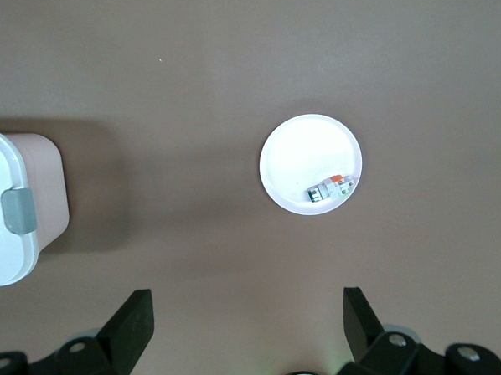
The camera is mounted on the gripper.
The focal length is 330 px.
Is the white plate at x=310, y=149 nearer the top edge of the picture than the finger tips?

yes

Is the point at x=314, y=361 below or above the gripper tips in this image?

below

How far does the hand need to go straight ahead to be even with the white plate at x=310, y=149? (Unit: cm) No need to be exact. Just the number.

43

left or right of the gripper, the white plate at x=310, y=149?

right

